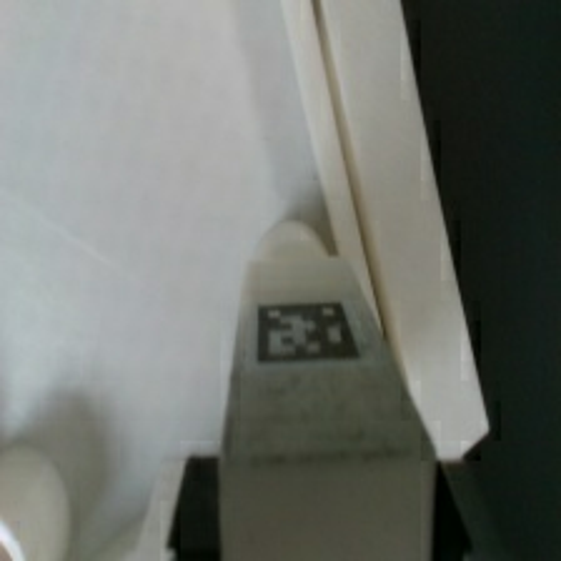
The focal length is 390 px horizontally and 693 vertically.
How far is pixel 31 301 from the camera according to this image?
0.468ft

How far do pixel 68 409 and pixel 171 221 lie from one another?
0.056 m

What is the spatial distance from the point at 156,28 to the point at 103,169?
1.29 inches

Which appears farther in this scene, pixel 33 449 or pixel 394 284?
pixel 33 449

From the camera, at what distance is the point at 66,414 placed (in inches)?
5.83

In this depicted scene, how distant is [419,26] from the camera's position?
13.7 cm

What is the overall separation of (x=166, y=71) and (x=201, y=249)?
0.036 meters

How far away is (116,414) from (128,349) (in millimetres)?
15

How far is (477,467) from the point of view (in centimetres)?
15.7

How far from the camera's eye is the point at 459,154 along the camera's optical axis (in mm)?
143

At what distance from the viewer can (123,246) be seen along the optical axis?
0.141 m

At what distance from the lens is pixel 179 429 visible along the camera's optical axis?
0.150m

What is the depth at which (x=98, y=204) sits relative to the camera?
13.9cm

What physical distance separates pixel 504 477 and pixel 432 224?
0.080 metres

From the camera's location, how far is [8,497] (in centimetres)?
13.2

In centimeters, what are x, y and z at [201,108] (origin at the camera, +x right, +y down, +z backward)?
(-2.9, -3.2, -13.6)

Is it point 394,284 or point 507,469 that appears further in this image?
point 507,469

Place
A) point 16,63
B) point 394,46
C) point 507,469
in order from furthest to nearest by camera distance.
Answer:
point 507,469 → point 16,63 → point 394,46

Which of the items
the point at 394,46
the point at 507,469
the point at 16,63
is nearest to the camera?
the point at 394,46

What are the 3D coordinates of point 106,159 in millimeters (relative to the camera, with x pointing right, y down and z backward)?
(-62, -23, -137)

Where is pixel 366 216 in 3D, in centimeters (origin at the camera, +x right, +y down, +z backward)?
(2.5, -1.0, -11.9)

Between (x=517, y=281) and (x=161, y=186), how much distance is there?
0.132 m

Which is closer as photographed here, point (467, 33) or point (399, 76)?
point (399, 76)
